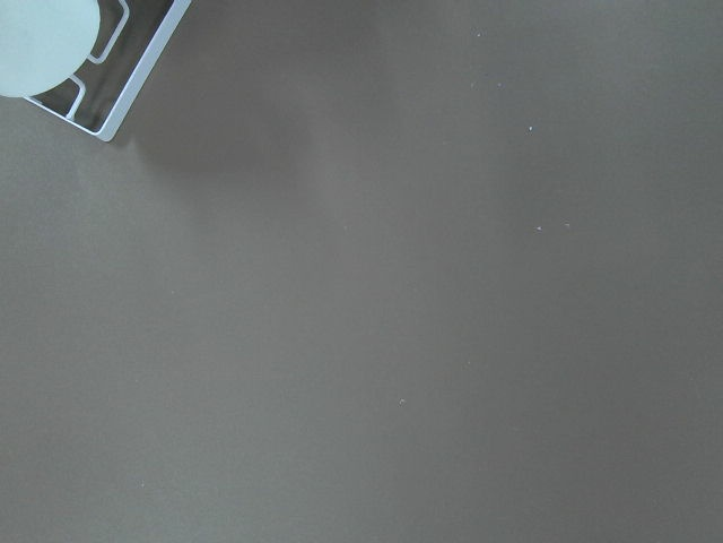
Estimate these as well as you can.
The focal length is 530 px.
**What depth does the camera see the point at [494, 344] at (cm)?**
~33 cm

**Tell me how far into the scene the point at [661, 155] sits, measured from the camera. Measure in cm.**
~33 cm

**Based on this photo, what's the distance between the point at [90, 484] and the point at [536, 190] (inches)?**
~14 in

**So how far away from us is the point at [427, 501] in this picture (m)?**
~0.33 m

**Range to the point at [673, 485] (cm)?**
~32 cm

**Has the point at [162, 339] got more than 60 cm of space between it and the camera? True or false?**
false

